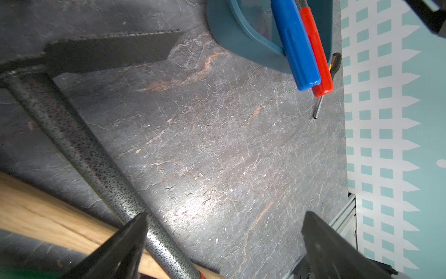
fingertip-to-speckled shaft at column 96, row 164 lateral offset (inches; use signs: + is right): -3.8
wrist image vertical delta from the tool axis to the speckled shaft at column 96, row 164 (inches; use signs: + is up): 0.6
